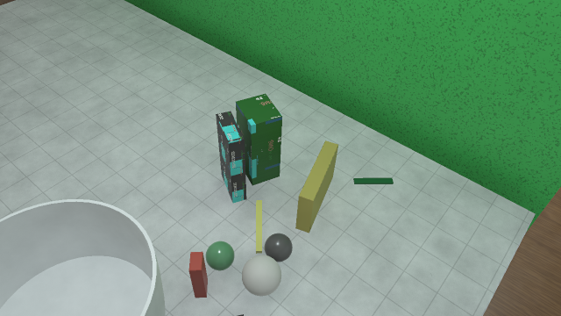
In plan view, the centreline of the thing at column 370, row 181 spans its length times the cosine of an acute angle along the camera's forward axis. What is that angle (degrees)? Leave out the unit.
86
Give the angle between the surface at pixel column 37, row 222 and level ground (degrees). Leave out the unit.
88
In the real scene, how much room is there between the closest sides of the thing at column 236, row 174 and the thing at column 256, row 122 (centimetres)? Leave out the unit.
1.6
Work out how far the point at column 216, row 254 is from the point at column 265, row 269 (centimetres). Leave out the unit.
8.0
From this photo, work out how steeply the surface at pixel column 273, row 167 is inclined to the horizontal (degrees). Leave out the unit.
90
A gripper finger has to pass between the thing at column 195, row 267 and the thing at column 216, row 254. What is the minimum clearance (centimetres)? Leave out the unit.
1.1
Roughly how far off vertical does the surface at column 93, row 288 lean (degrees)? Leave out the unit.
90
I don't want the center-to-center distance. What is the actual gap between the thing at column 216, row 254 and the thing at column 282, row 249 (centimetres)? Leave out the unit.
4.6
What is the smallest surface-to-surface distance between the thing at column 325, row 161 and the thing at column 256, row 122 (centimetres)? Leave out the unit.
6.6
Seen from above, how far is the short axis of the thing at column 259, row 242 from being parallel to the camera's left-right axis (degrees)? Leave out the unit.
4
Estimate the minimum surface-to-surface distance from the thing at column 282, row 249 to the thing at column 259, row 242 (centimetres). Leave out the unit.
0.8
